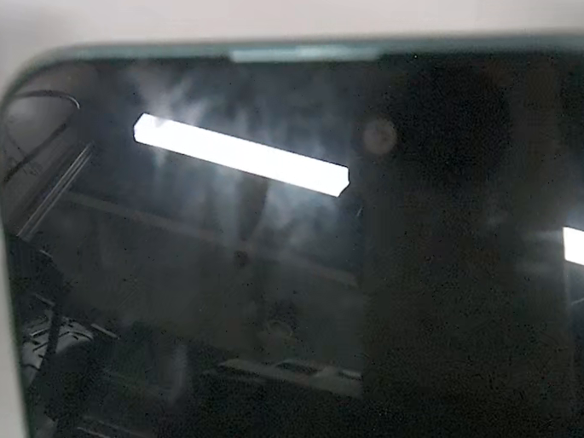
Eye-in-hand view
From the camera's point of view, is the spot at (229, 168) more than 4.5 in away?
No
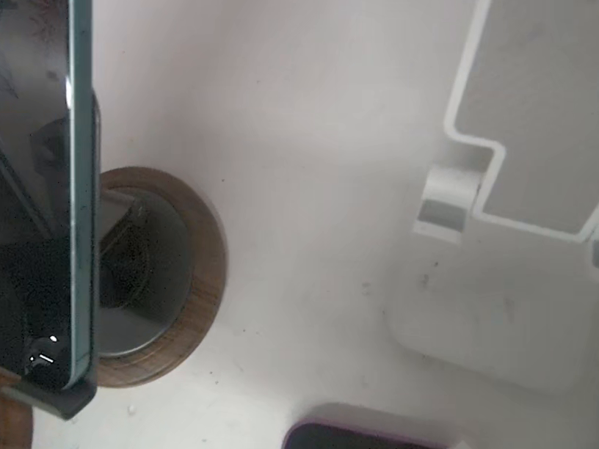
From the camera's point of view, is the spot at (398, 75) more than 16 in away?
No
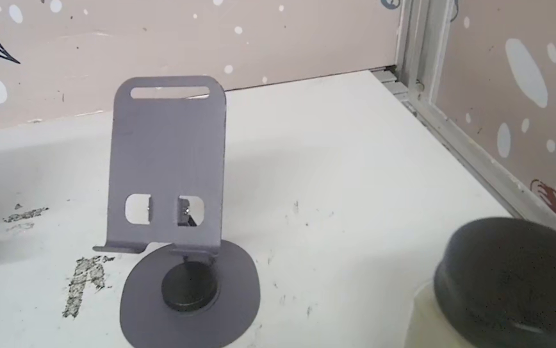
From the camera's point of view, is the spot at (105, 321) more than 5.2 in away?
Yes
